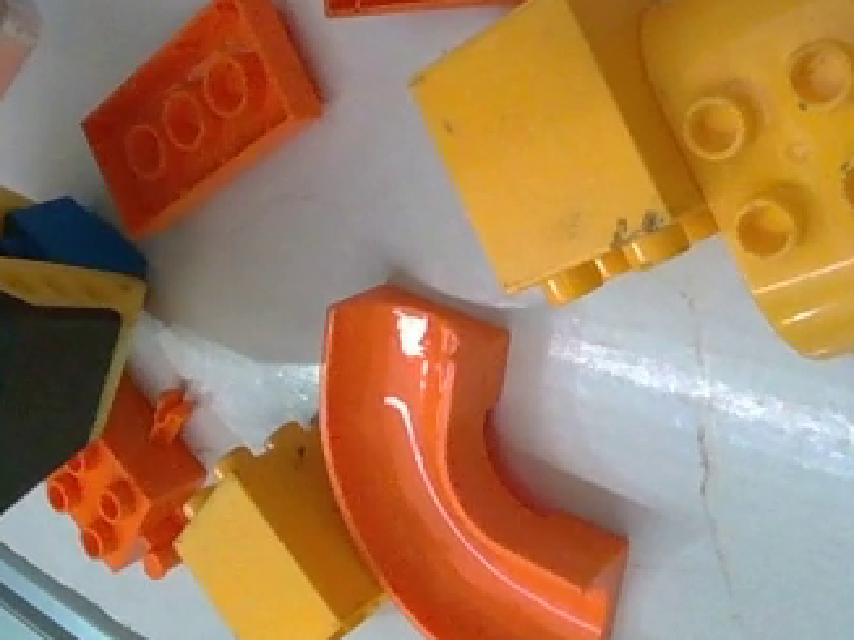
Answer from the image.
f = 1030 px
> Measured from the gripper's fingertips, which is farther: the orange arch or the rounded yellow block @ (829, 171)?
The orange arch
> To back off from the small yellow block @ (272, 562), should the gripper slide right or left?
Right
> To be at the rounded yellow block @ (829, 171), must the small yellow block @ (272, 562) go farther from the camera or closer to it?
Closer
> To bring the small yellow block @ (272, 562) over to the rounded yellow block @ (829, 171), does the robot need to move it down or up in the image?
Up
